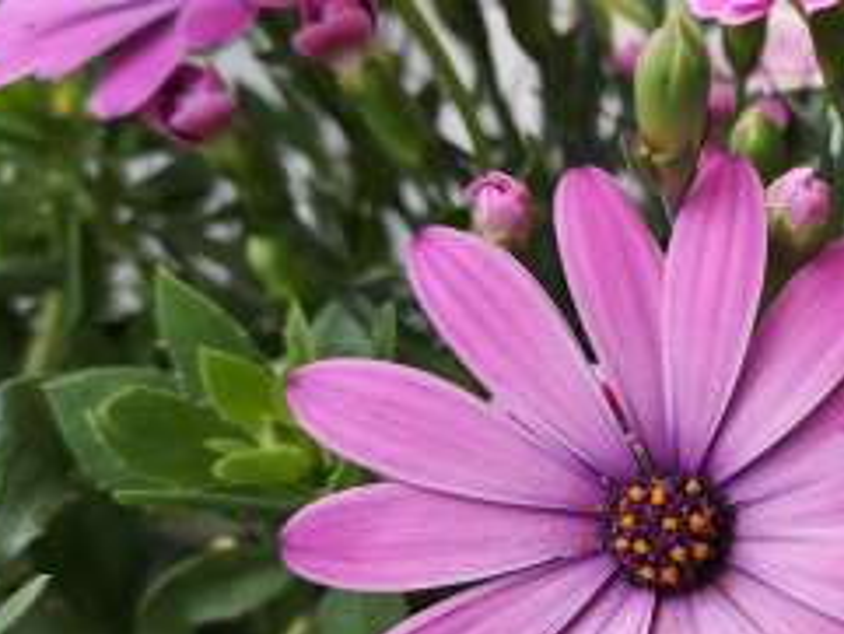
### Give me the range from the camera to the flower center disc.
About 0.274 m

### Depth comparison between the point at <194, 117> and the pink petal seen at <425, 541>: which is farther?
The point at <194, 117>

### What is the depth value of the point at <758, 467>?
About 0.275 m

### Depth estimate for the point at <495, 446>, please.
About 0.266 m

### Work out how far the point at <506, 632> is from the camera's viewpoint.
About 0.264 m

### Checking: how far is the point at <194, 117> from the pink petal seen at <425, 541>?
About 0.074 m

